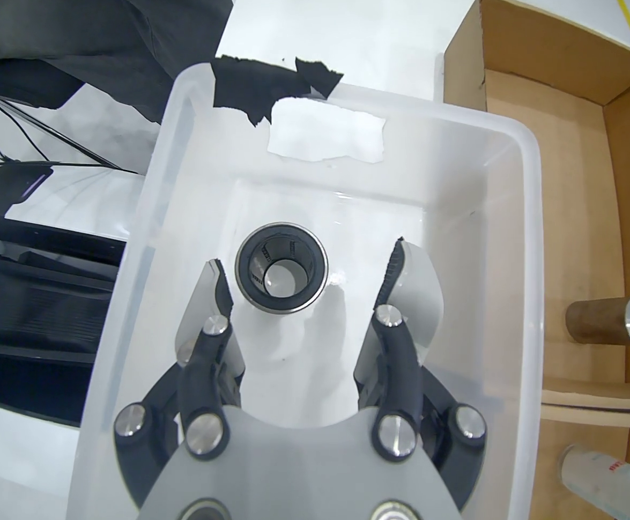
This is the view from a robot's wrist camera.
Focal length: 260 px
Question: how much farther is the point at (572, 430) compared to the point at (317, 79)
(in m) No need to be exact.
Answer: 0.07

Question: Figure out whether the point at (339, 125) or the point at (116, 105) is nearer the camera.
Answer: point at (339, 125)

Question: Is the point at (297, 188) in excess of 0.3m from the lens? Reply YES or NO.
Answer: NO

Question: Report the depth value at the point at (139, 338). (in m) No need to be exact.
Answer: 0.12

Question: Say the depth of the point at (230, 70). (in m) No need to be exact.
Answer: 0.13

